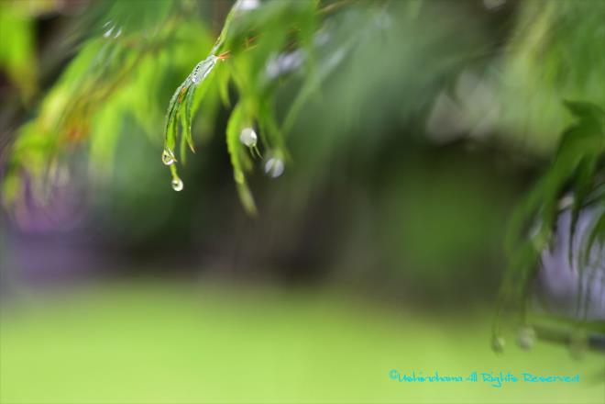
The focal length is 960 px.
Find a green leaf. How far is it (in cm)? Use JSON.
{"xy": [237, 157], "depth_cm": 29.6}
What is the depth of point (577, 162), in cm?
31.4
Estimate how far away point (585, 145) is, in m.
0.307
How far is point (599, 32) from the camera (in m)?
0.346
